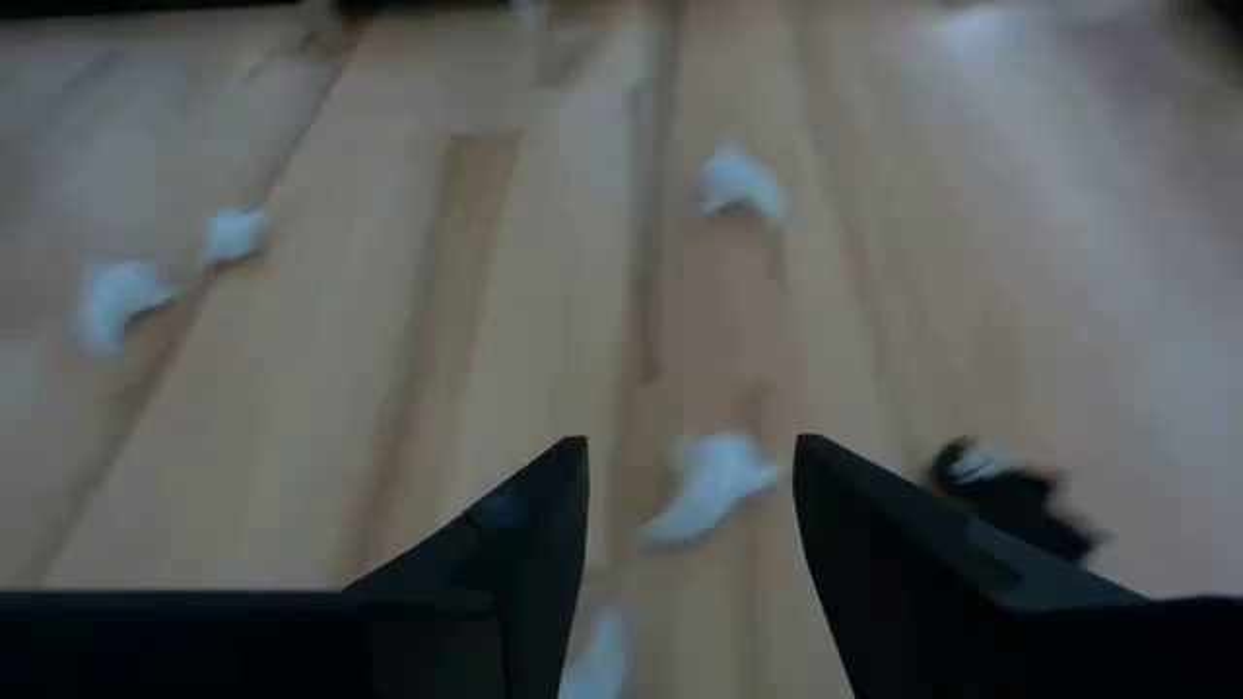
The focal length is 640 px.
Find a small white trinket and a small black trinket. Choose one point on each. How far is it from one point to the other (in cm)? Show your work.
Small white trinket: at (711, 482), depth: about 15.7 cm
Small black trinket: at (995, 484), depth: about 14.3 cm
Difference across the image: about 6.3 cm
Depth difference = 15.7 - 14.3 = 1.4 cm
Total distance = sqrt(difference across the image^2 + depth difference^2) = sqrt(6.3^2 + 1.4^2) = 6.5 cm
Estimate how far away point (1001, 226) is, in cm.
20.8
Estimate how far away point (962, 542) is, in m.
0.07
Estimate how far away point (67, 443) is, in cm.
17.5
